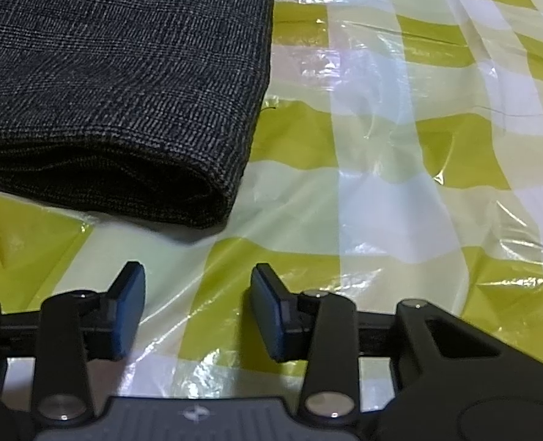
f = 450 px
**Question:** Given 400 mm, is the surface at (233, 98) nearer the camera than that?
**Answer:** Yep

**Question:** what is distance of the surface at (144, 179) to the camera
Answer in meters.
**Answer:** It's about 0.192 m away.

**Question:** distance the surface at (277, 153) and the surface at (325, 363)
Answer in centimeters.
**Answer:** That's roughly 17.6 cm.

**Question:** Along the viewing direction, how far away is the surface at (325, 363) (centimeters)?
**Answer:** About 7.6 cm.

